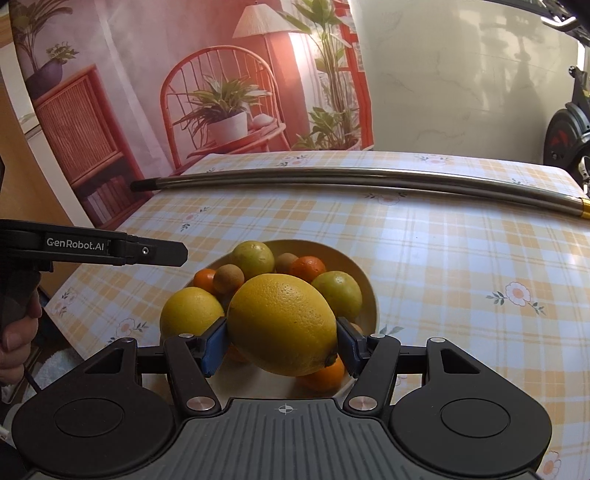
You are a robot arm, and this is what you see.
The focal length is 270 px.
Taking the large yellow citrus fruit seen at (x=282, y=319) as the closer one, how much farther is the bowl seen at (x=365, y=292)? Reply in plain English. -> The difference in camera distance, the bowl seen at (x=365, y=292) minus the large yellow citrus fruit seen at (x=282, y=319), is 11.8 cm.
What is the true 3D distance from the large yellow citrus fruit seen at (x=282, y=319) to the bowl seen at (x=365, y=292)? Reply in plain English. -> distance from the large yellow citrus fruit seen at (x=282, y=319) to the bowl seen at (x=365, y=292) is roughly 13.7 cm
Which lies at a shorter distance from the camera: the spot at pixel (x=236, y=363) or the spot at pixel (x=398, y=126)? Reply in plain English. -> Between the spot at pixel (x=236, y=363) and the spot at pixel (x=398, y=126), the one more in the foreground is the spot at pixel (x=236, y=363).
